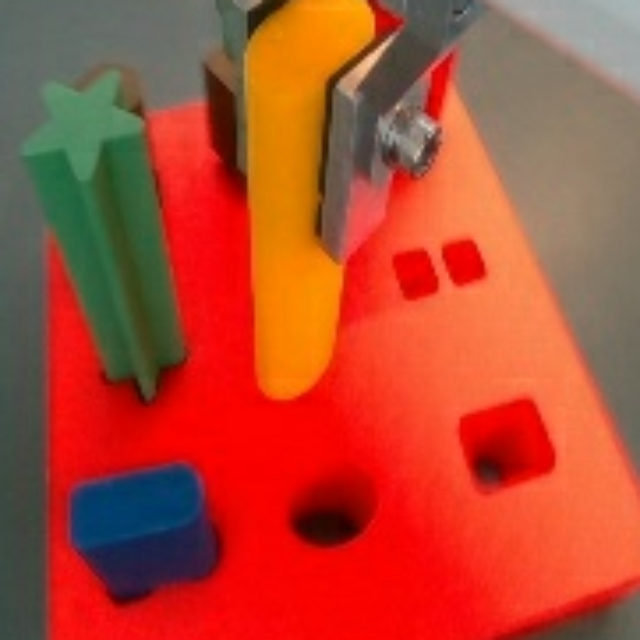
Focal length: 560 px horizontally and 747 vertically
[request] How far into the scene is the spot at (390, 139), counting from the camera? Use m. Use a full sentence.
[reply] As far as I can tell, the spot at (390, 139) is 0.110 meters from the camera.
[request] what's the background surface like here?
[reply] It's a plain grey surface.
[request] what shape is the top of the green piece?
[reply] Its top is a five-pointed star.
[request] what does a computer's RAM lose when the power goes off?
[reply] its stored data
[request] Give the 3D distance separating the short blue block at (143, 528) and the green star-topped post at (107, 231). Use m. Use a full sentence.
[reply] The distance of the short blue block at (143, 528) from the green star-topped post at (107, 231) is about 0.067 meters.
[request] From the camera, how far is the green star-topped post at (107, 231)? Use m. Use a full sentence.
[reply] The depth of the green star-topped post at (107, 231) is 0.162 meters.
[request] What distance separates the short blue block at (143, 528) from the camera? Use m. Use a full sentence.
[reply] The short blue block at (143, 528) has a depth from the camera of 0.159 meters.
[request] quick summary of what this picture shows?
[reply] A metal gripper is holding a yellow-orange piece over a red board with shaped holes, with green and blue pieces standing in it.
